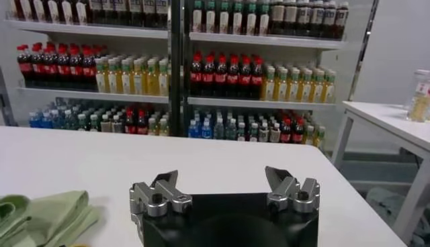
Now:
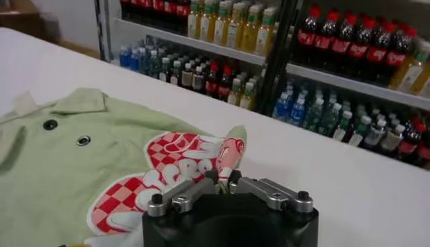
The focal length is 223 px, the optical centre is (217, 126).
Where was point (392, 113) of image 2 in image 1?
[272, 116]
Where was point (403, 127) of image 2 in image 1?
[278, 124]
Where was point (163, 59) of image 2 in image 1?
[79, 116]
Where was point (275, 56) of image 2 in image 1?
[175, 94]
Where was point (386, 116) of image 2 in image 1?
[268, 119]
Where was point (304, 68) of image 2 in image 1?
[200, 98]
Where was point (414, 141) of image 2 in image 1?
[287, 132]
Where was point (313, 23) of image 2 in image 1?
[197, 65]
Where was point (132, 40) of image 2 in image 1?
[41, 104]
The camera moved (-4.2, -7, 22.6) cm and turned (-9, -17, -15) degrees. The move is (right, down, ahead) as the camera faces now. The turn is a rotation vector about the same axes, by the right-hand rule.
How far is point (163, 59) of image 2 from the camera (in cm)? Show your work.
Same point in image 1: (79, 116)
Lens distortion: small
Corrected for the turn = (79, 116) rotated by (9, 17, 15) degrees = (166, 60)
Disparity in x = 166 - 163 = 3 px, too small to triangulate
Depth by eye ≈ 126.1 cm
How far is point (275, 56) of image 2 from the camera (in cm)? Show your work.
Same point in image 1: (175, 94)
Lens distortion: small
Corrected for the turn = (175, 94) rotated by (9, 17, 15) degrees = (256, 56)
Disparity in x = 256 - 275 = -19 px
Pixels from centre = 256 - 217 = 39 px
Depth = (focal length · move right - pixels from centre · move ahead) / disparity = (223 · (-4.2) - 39 · 22.6) / (-19) = (-936.6 - 881.4) / (-19) = -1818 / (-19) = 95.7 cm
